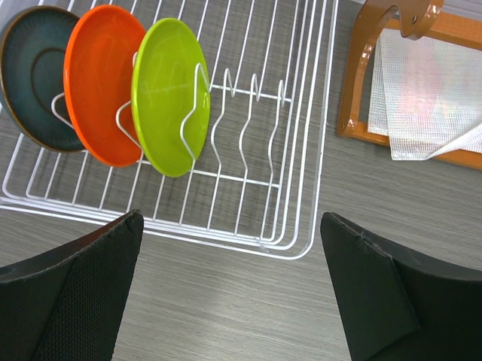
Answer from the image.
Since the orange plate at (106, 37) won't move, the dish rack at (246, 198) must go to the left in the image to meet it.
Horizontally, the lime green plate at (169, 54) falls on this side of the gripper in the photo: left
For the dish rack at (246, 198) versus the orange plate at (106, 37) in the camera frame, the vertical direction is down.
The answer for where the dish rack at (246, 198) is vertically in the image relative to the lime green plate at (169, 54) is down.
